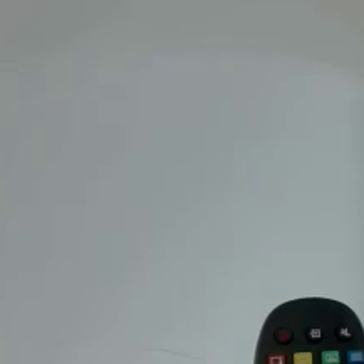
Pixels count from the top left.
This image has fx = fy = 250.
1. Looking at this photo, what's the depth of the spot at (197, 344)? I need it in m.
0.403 metres
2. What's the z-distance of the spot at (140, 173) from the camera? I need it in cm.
50.3 centimetres
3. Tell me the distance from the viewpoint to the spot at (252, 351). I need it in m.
0.397 metres
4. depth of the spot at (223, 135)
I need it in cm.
54.4 centimetres
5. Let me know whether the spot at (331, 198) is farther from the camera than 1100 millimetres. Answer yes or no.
no
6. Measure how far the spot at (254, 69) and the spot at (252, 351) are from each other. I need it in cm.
62.6 centimetres
